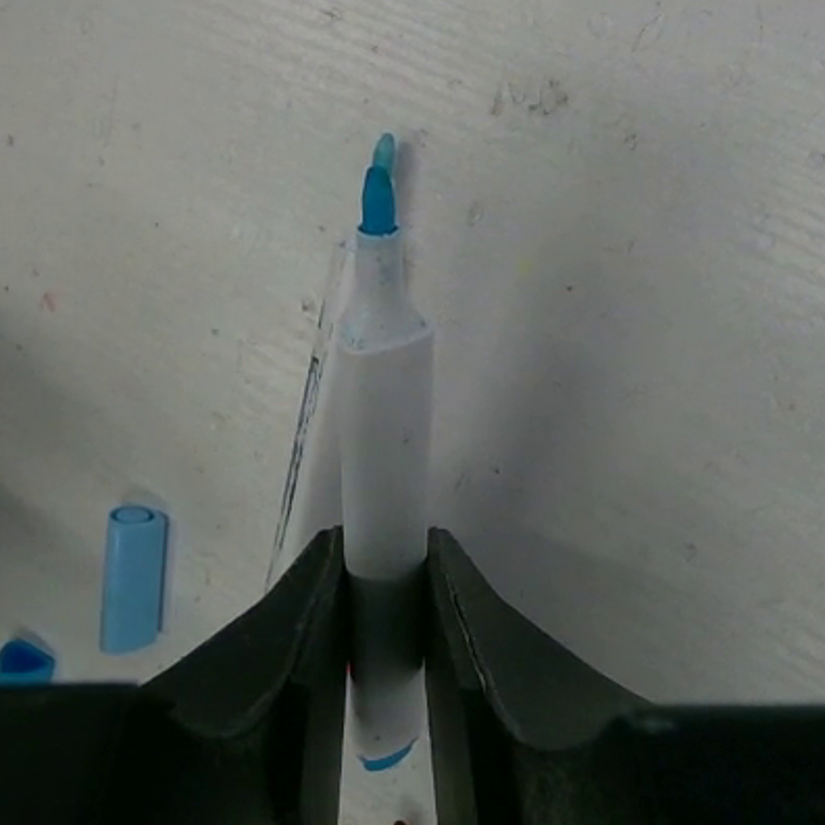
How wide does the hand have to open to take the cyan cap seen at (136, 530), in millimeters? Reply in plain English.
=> The cyan cap seen at (136, 530) has a width of 12 mm.
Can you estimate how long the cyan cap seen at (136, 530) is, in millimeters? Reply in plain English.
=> In the real world, the longest dimension of the cyan cap seen at (136, 530) is about 32 mm.
